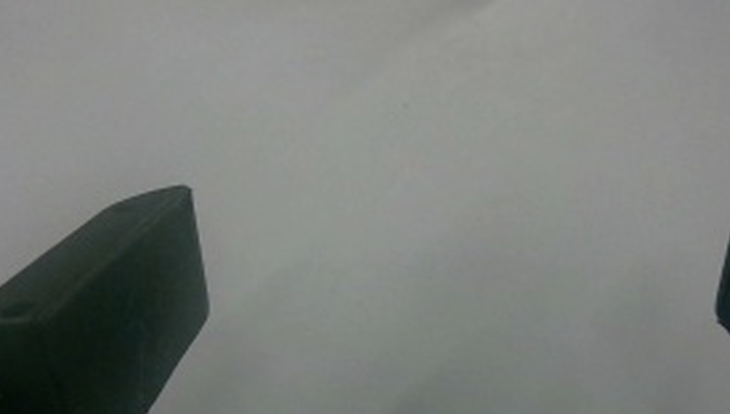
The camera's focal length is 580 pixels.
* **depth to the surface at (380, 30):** 23.1 cm.
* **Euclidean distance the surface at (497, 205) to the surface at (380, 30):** 10.3 cm.
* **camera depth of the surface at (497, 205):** 16.2 cm.
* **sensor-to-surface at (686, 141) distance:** 16.7 cm.
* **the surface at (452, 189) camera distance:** 16.8 cm.
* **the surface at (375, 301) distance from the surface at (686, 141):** 10.6 cm.
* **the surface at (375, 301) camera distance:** 14.7 cm.
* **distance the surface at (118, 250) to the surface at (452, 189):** 10.6 cm.
